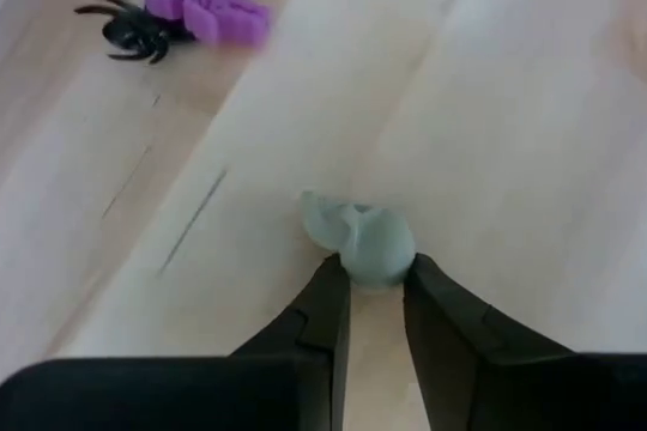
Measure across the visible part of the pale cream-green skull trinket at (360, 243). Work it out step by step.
Actual span ≈ 3.1 cm
Edges: (305, 231), (414, 256)
Span in the image = sqrt((414 - 305)^2 + (256 - 231)^2) = 112 px
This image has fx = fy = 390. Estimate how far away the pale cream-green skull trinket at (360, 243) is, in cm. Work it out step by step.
Distance from the camera = focal length * actual span / span in the image = 390 * 3.1 / 112 = 10.8 cm
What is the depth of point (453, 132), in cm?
11.9
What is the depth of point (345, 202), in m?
0.116
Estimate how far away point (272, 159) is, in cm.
11.7
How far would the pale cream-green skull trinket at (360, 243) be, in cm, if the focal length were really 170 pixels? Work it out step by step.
Distance from the camera = focal length * actual span / span in the image = 170 * 3.1 / 112 = 4.7 cm
